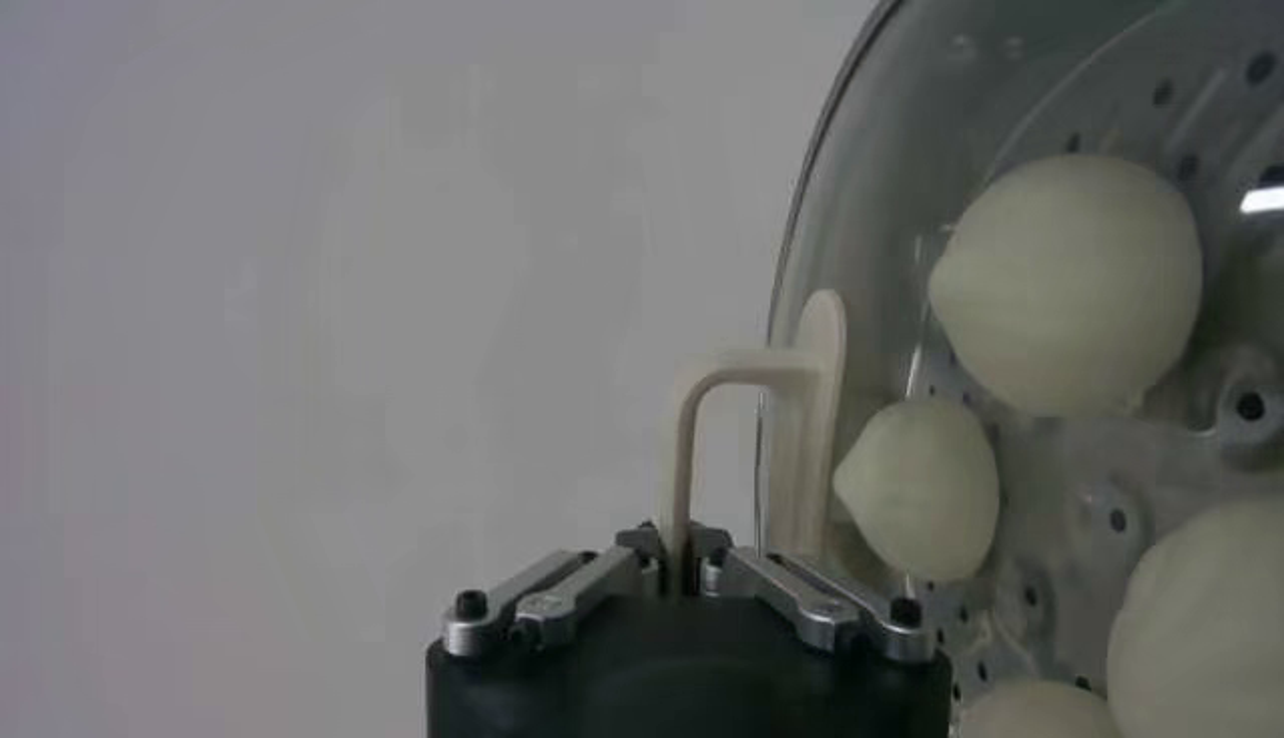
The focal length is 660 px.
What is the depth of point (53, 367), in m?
0.445
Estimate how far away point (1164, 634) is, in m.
0.120
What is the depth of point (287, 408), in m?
0.454
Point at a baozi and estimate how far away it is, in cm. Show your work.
Position in the image: (1068, 283)
Edge pixels: (1005, 401), (1138, 165)
Size in the image = sqrt((1138 - 1005)^2 + (401 - 165)^2) = 271 px
Actual size: about 7.0 cm
Distance from the camera = focal length * actual size / size in the image = 660 * 7.0 / 271 = 17.0 cm
